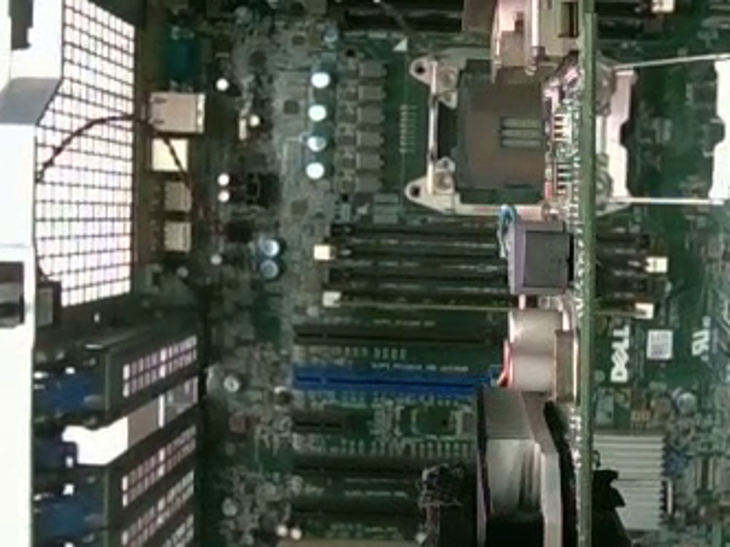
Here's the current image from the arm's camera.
more remote of point (238, 275) and point (148, 532)	point (238, 275)
camera distance difference point (660, 150) vs point (62, 532)	82 millimetres
point (282, 231) depth estimate	407 millimetres
point (192, 326) distance from viewpoint	400 millimetres
point (238, 275)–point (192, 326) distance	31 millimetres
point (216, 220) to point (62, 532) straight line	157 millimetres
est. distance point (148, 532) to point (660, 150)	271 millimetres
point (216, 220) depth value	407 millimetres
